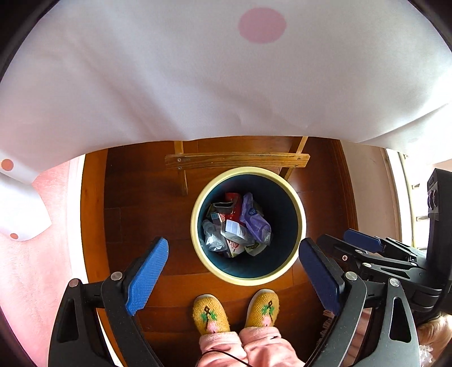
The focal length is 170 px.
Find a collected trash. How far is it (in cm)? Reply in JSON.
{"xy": [236, 227], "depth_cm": 52.8}
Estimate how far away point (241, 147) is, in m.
0.763
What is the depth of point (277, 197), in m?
0.479
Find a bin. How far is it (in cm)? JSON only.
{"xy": [278, 199], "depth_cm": 48.1}
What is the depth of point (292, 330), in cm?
60.1
